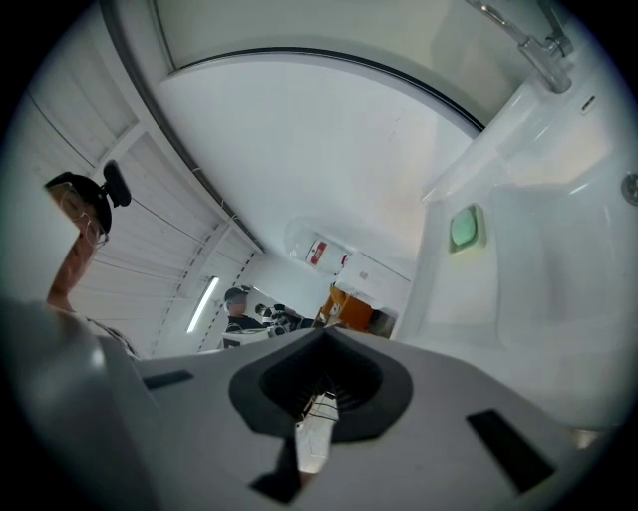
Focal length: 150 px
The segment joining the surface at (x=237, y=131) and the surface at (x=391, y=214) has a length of 88.3 cm.
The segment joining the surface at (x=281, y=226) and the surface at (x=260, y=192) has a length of 54.1 cm.
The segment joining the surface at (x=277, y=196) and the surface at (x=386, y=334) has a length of 168.2 cm.
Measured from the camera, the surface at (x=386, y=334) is 142.7 cm away.
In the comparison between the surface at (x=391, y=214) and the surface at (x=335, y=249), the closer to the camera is the surface at (x=391, y=214).
